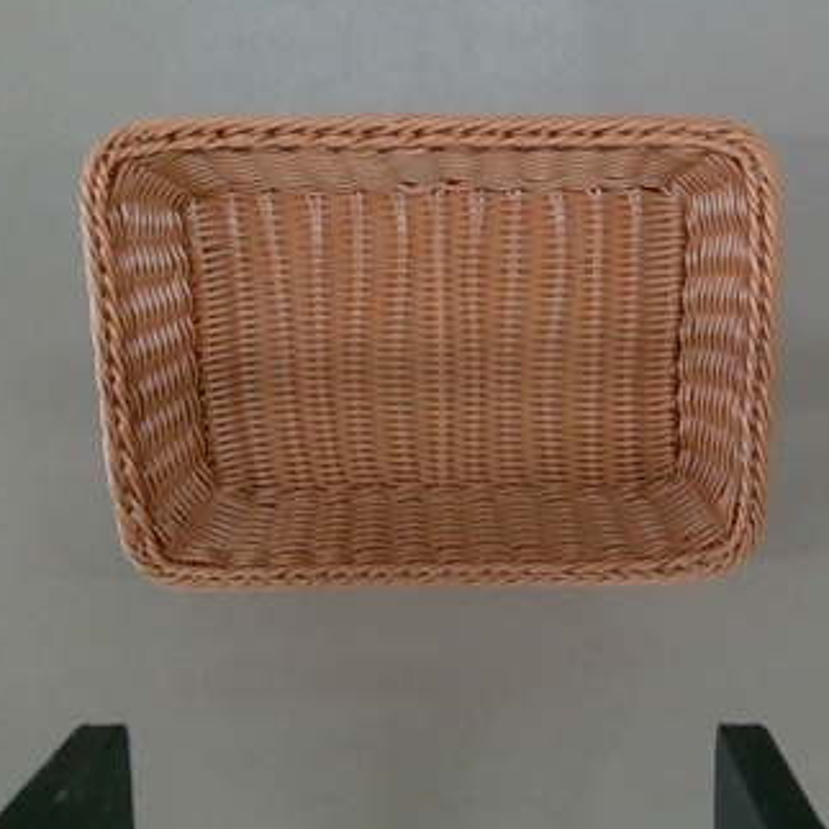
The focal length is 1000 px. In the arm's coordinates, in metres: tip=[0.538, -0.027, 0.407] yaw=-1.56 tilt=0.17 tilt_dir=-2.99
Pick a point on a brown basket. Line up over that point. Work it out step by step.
Brown basket: pixel (432, 139)
Spot straight below the gripper: (450, 297)
Offset right in the image ≈ -0.006 m
Offset up in the image ≈ 0.087 m
Image right, in the arm's axes = (cos(yaw), sin(yaw)) = (cos(-1.56), sin(-1.56)) = (0.011, -1.000)
Image up, in the arm's axes = (-sin(yaw), cos(yaw)) = (1.000, 0.011)
Move = offset right * image right + offset up * image up = -0.006 * (0.011, -1.000) + 0.087 * (1.000, 0.011) = (0.087, 0.007) m
Goal = tip + move = (0.538, -0.027) + (0.087, 0.007) = (0.625, -0.020) m
Length of the move = sqrt(0.087^2 + 0.007^2) = 0.087 m
Lined up already (within 0.02 m)? 0.087 >= 0.02, so no
